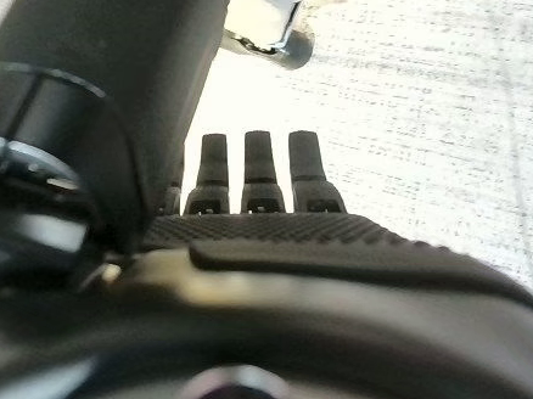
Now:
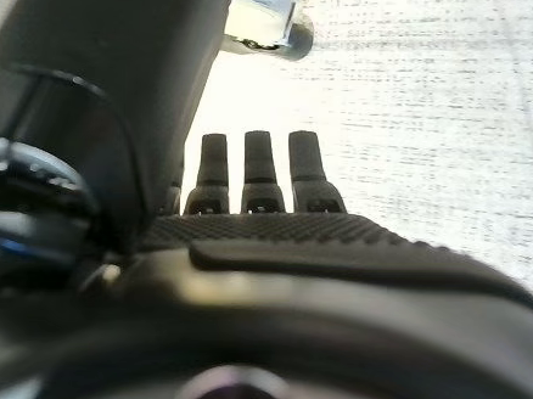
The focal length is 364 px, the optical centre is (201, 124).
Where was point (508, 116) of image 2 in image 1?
[498, 160]
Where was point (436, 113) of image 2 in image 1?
[426, 146]
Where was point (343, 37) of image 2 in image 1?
[343, 53]
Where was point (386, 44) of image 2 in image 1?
[385, 67]
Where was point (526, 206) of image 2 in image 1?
[504, 255]
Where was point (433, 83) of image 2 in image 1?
[428, 114]
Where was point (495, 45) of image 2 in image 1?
[496, 86]
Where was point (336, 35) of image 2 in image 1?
[336, 50]
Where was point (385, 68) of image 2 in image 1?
[380, 92]
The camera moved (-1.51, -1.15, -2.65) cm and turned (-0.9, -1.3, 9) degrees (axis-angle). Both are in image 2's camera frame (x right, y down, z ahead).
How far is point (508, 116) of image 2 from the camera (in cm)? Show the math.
Same point in image 1: (498, 160)
Lens distortion: small
With the camera's turn undone = (498, 160) rotated by (0.9, 1.3, -9) degrees = (513, 106)
Shift in y = 106 - 116 = -10 px
Pixels from centre = 106 - 124 = -18 px
Depth = (focal length · move down - pixels from centre · move ahead) / shift = (364 · (-1.15) - (-18) · (-2.65)) / (-10) = (-418.6 - 47.7) / (-10) = -466.3 / (-10) = 46.6 cm
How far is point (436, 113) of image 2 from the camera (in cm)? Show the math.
Same point in image 1: (426, 146)
Lens distortion: small
With the camera's turn undone = (426, 146) rotated by (0.9, 1.3, -9) degrees = (438, 104)
Shift in y = 104 - 113 = -9 px, too small to triangulate
Depth by eye ≈ 50.5 cm
